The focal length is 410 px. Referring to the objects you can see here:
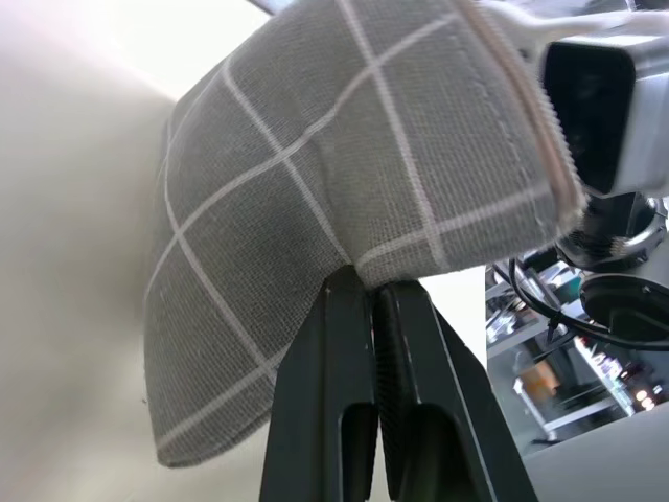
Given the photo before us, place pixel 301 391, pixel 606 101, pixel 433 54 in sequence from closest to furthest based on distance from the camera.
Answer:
pixel 301 391 → pixel 433 54 → pixel 606 101

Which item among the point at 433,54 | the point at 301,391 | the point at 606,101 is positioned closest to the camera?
the point at 301,391

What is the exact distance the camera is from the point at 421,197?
81 millimetres

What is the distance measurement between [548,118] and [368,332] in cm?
5.1

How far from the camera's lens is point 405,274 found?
0.08 m

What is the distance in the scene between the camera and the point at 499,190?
75 mm

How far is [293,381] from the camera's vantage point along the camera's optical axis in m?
0.06

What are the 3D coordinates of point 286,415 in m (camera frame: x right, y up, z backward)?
(-0.007, -0.024, -0.060)

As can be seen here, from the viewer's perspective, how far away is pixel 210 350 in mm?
100

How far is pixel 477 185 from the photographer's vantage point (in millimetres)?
77

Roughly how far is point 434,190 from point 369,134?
2.1 cm

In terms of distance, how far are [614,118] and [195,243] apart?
128 millimetres

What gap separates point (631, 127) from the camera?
0.12 m

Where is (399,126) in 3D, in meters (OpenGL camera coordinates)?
(0.014, 0.026, -0.086)

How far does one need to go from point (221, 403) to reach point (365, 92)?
3.12 inches

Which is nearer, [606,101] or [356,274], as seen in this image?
[356,274]

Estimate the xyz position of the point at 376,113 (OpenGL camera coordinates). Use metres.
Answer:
(0.010, 0.031, -0.091)

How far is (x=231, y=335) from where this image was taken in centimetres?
10.0

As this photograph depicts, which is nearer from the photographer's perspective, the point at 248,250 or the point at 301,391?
the point at 301,391

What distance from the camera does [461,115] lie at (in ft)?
0.26

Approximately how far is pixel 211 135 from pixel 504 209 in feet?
0.28

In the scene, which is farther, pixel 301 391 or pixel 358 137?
pixel 358 137

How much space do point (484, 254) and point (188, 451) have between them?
0.263 feet
